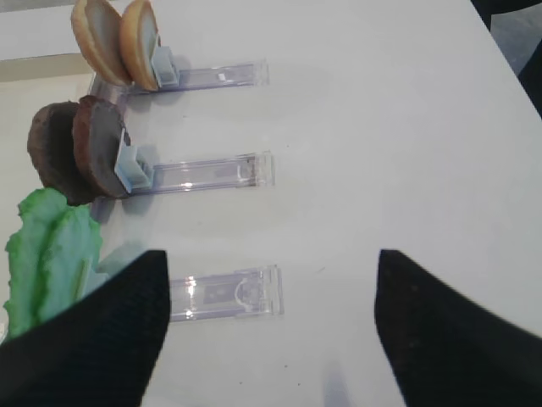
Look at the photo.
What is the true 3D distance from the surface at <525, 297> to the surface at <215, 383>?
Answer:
24 centimetres
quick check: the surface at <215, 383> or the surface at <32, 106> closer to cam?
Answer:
the surface at <215, 383>
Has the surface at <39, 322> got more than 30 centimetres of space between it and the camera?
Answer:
no
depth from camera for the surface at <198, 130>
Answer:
45 centimetres
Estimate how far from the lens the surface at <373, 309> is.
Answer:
32 centimetres
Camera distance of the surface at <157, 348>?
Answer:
11 centimetres
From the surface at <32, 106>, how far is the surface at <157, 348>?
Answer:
49 centimetres
